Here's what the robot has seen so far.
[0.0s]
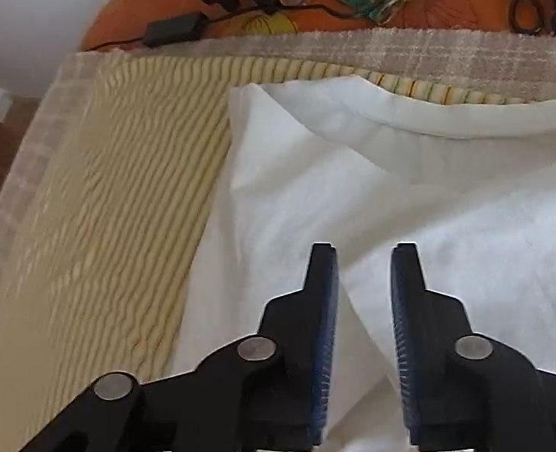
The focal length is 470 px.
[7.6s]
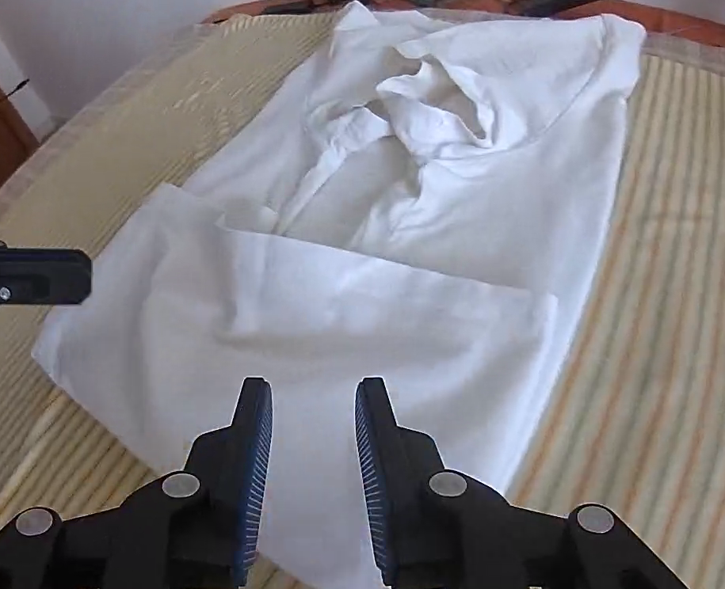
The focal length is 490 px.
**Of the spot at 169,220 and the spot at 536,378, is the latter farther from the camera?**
Nope

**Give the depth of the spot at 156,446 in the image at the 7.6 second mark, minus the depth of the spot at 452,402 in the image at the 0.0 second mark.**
11.1 centimetres

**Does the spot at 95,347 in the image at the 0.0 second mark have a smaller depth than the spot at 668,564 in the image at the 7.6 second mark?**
Nope

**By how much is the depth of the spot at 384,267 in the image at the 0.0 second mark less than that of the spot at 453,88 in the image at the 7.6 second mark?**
8.0 centimetres

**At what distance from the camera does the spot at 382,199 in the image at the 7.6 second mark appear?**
~23.8 centimetres

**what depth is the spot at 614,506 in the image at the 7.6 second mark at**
~13.8 centimetres

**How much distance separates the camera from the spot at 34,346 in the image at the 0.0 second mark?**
~31.7 centimetres

